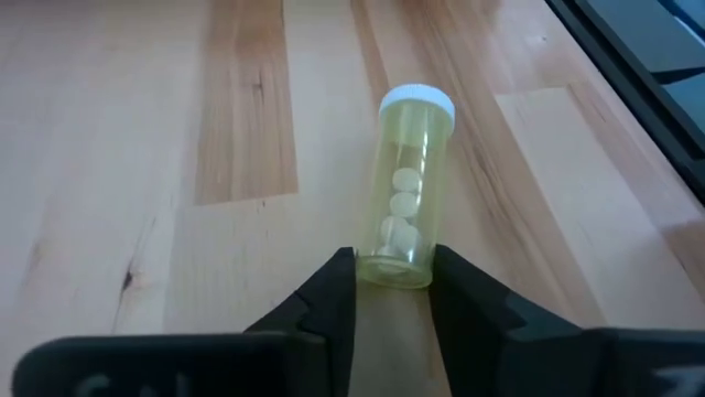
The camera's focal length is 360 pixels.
Input: From the white cap @ [416, 93] to the yellow-green bottle @ [408, 189]: what is the 3D move in camera-relative left/right, up/down and forward/back?
1: left by 3 millimetres, down by 31 millimetres, back by 4 millimetres
2: left by 3 millimetres, up by 31 millimetres, back by 4 millimetres
Output: 1: left by 3 millimetres, down by 31 millimetres, back by 4 millimetres
Input: Is the yellow-green bottle @ [408, 189] narrow enough to fit between fingers with a 10 millimetres opening?
1: Yes
2: No
Output: 2: No
